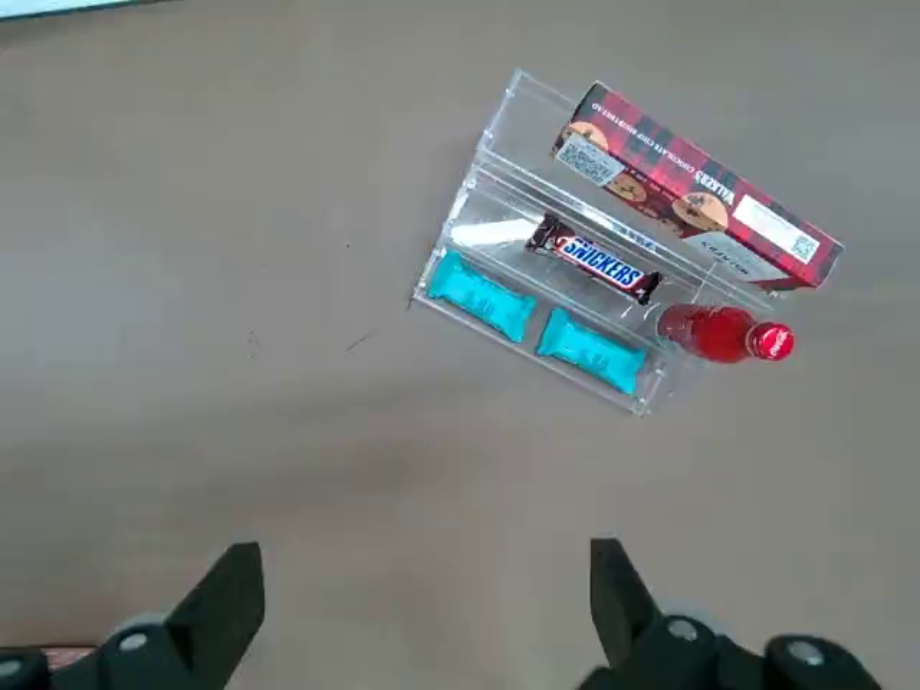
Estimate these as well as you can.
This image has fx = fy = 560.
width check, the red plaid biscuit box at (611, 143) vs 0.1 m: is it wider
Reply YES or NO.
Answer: NO
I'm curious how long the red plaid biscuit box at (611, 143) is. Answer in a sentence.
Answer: That's around 0.238 m.
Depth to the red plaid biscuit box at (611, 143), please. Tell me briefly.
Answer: Somewhere near 0.426 m.
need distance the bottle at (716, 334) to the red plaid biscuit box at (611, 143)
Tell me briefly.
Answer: approx 0.188 m
